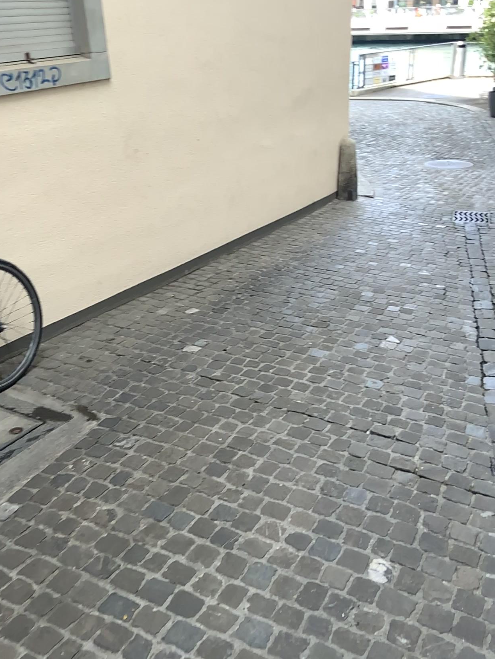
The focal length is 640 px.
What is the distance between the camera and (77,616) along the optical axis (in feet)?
6.38

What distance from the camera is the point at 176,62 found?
4423mm

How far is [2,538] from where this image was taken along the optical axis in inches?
89.2

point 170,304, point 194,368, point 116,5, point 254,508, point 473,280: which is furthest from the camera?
point 473,280

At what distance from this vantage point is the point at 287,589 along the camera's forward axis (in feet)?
6.66

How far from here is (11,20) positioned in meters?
3.24

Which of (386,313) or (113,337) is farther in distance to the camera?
(386,313)

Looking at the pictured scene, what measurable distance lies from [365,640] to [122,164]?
10.6ft

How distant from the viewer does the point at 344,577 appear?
2075 millimetres

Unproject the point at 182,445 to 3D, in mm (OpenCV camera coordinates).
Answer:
(-281, 504, 2789)

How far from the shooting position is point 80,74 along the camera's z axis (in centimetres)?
364

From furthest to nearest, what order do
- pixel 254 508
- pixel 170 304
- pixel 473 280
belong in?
1. pixel 473 280
2. pixel 170 304
3. pixel 254 508

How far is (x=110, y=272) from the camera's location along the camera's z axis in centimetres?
425

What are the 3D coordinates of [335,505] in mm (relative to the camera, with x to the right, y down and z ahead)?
(329, 657, 2400)

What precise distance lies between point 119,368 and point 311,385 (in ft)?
3.44

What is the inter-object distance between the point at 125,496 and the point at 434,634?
119 cm

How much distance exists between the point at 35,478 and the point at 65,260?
164cm

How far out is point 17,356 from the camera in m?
3.49

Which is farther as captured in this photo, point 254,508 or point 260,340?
point 260,340

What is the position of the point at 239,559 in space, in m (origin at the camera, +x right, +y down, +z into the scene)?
(-0.03, 0.77, 2.15)

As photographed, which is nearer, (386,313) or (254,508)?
(254,508)

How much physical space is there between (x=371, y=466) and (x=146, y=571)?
1.01 metres

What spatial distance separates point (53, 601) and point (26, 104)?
252cm
